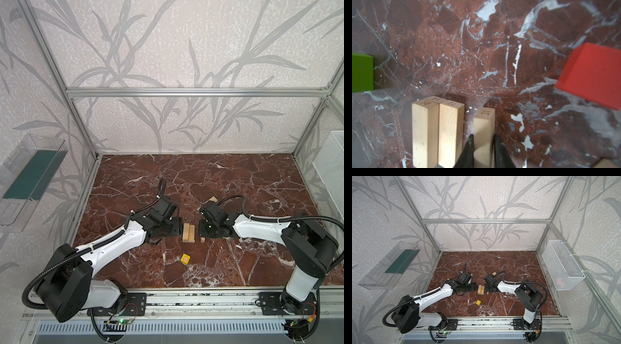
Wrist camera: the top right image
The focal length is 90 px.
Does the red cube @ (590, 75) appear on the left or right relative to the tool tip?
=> Right.
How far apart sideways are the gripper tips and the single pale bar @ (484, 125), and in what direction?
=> Right 2 mm.
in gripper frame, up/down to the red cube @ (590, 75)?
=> Up 66 mm.
